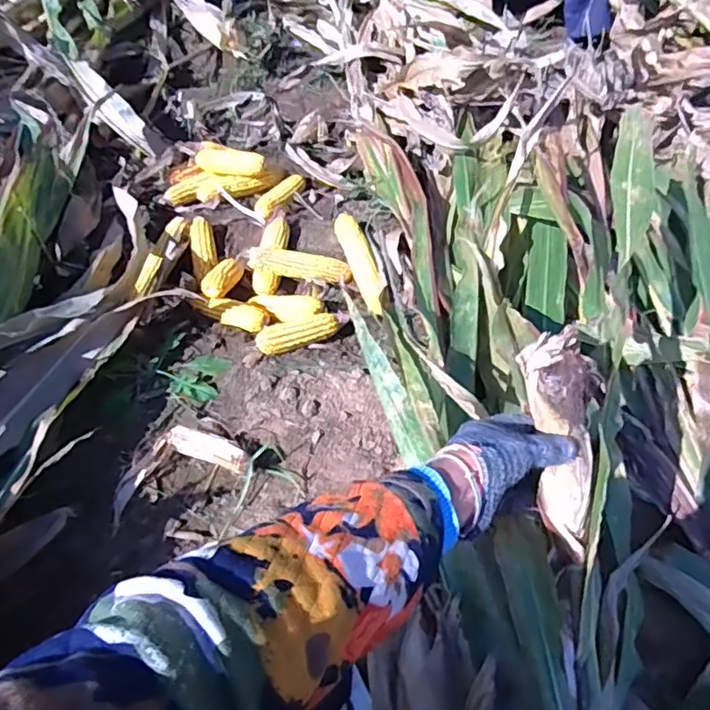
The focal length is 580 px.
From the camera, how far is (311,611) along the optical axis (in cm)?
29.9

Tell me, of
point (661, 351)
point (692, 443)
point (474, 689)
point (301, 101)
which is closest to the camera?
point (474, 689)

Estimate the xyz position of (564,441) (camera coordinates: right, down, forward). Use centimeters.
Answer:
(17.7, 7.3, 49.3)

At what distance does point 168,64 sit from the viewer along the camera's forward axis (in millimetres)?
1787

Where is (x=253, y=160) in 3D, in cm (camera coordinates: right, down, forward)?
(-24.0, -45.9, 137.6)

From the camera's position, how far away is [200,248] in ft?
3.97

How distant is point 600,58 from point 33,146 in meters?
1.46

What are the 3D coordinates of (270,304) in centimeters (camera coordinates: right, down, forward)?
(-17.0, -10.2, 117.8)

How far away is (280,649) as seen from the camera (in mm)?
278

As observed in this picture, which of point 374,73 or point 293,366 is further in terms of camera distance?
point 374,73

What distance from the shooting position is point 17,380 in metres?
0.93

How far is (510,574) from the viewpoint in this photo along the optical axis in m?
0.51

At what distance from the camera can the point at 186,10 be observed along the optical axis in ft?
6.26

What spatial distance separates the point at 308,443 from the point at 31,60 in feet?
4.36

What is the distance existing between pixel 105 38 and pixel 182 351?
3.874 feet

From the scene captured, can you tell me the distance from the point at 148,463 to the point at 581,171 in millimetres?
1139

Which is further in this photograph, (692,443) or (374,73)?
(374,73)

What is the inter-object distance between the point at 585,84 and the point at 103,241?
1.21 m

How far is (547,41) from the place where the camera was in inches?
74.02

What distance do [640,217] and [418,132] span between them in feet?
2.37

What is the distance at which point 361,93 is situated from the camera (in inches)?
60.90

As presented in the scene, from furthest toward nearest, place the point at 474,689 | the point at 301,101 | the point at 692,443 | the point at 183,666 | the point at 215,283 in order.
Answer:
1. the point at 301,101
2. the point at 215,283
3. the point at 692,443
4. the point at 474,689
5. the point at 183,666
